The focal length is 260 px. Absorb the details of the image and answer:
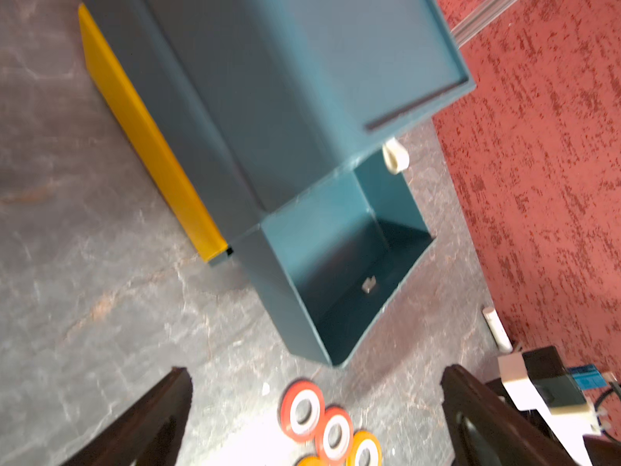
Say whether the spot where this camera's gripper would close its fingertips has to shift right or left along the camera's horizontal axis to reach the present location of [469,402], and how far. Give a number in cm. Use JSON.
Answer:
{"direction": "right", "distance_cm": 4.6}

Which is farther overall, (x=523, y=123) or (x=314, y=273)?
(x=523, y=123)

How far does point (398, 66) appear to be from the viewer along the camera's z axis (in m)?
0.145

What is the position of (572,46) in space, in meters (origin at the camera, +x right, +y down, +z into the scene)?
(0.519, -0.346, 0.502)

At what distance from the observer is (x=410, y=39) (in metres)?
0.164

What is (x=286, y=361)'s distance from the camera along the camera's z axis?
301 mm

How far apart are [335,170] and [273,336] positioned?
0.242m

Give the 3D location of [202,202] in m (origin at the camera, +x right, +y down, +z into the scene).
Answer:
(-0.083, -0.022, 0.203)

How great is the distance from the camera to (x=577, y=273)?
1.816ft

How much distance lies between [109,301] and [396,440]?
1.277 ft

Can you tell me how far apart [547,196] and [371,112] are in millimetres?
677

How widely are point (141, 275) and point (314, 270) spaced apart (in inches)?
6.27

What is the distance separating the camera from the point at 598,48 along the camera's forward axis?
0.476 metres

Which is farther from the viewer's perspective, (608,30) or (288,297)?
(608,30)

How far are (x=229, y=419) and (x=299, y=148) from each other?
25.9 centimetres

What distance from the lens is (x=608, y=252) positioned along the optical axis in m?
0.512

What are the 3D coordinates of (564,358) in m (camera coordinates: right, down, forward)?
(0.595, 0.273, 0.597)

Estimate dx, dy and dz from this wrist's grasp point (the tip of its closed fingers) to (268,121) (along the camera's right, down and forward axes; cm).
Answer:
(-2.1, -9.7, 2.3)

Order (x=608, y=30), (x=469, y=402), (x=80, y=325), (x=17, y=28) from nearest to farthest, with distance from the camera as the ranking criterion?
(x=469, y=402) < (x=80, y=325) < (x=17, y=28) < (x=608, y=30)

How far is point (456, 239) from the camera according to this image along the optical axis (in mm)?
602

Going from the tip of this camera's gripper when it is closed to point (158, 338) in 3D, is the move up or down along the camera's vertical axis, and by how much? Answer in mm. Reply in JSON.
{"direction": "down", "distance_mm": 39}

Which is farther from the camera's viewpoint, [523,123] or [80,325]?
[523,123]

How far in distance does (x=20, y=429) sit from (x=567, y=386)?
38.8 cm

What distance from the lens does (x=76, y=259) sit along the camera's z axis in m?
0.220

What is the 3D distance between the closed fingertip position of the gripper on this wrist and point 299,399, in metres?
0.233

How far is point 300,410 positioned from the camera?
11.64 inches

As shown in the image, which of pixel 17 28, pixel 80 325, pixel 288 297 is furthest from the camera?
pixel 17 28
